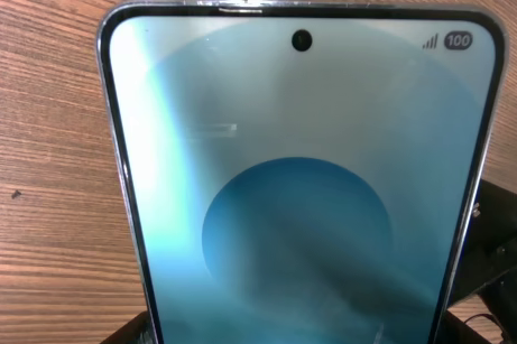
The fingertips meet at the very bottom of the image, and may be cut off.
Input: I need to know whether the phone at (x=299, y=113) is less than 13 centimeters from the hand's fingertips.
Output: Yes
